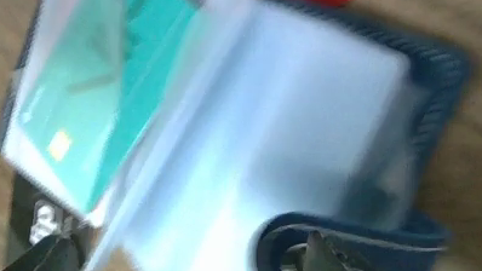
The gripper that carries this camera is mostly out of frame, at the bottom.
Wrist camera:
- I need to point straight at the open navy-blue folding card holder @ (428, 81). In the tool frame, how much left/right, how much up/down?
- Right: 59 millimetres; up: 24 millimetres.
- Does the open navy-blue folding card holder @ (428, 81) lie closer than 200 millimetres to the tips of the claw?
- Yes.
